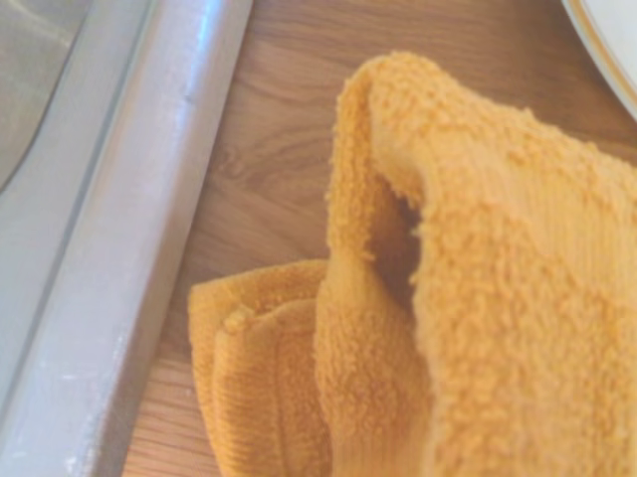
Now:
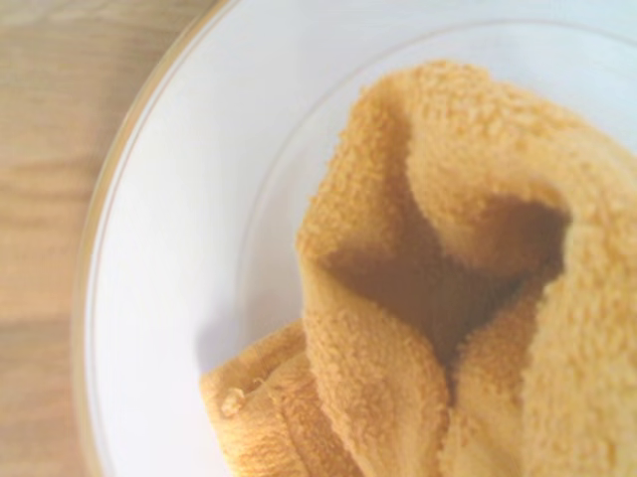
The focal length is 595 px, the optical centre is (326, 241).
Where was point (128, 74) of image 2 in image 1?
out of view
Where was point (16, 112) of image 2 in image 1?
out of view
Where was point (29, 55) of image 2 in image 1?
out of view
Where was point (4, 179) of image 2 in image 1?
out of view
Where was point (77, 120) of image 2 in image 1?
out of view
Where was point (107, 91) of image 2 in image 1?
out of view
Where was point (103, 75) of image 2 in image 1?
out of view
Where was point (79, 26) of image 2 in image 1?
out of view
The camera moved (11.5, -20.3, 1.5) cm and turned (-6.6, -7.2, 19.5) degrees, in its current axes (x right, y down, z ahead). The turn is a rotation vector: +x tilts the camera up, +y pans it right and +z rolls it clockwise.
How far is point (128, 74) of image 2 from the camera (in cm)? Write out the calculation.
Same point in image 1: out of view, so can't triangulate
Depth ≈ 20.2 cm
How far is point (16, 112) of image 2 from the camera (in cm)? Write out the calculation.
Same point in image 1: out of view, so can't triangulate
Depth ≈ 20.0 cm
